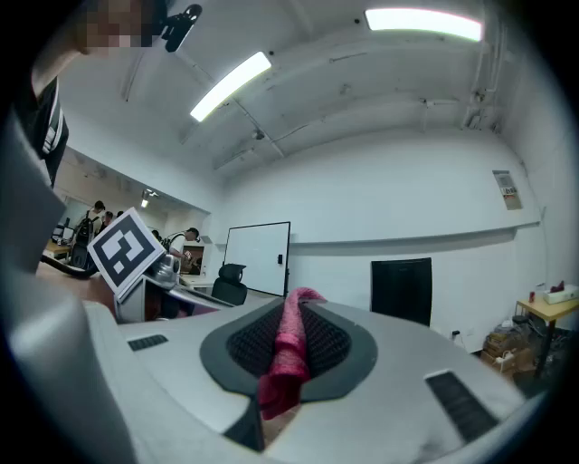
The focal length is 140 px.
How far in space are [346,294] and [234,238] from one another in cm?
174.3

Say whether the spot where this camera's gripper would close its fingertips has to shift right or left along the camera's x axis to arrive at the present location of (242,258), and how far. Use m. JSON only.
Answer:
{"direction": "left", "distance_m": 0.659}

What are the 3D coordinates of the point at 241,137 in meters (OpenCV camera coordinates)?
(-0.879, -1.684, 2.102)

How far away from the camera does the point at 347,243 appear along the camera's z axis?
4.905 ft

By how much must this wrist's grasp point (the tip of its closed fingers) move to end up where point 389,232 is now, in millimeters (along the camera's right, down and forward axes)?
(1007, -34, 1081)

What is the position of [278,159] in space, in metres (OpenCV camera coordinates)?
(-0.212, -1.310, 2.320)

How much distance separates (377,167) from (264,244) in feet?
5.631

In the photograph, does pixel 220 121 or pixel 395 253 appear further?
pixel 220 121

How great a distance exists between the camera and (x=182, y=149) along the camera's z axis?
2041 millimetres

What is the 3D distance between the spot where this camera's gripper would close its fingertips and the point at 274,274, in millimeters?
1512

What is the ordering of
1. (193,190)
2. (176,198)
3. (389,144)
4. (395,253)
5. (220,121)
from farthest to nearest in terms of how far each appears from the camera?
(193,190)
(176,198)
(220,121)
(389,144)
(395,253)

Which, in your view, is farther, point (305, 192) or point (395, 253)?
point (305, 192)

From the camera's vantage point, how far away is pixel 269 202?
2112 mm

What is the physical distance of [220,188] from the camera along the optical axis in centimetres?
290.1

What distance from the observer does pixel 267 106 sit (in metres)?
1.528

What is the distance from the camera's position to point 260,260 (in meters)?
1.690

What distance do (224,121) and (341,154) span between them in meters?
1.954

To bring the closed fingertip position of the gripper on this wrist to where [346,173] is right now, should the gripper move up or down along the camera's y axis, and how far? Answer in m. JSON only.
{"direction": "up", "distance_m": 0.779}

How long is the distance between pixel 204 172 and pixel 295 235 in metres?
2.470

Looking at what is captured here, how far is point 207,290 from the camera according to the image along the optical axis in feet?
7.488

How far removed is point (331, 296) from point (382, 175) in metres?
1.529

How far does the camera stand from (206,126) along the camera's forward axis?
5.999ft

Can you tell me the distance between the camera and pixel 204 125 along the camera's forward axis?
5.910 feet

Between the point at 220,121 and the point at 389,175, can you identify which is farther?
the point at 220,121

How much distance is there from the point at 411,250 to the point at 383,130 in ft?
5.473

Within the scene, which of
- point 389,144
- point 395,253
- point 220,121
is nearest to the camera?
point 395,253

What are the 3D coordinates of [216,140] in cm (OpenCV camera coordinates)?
(-140.3, -173.7, 214.6)
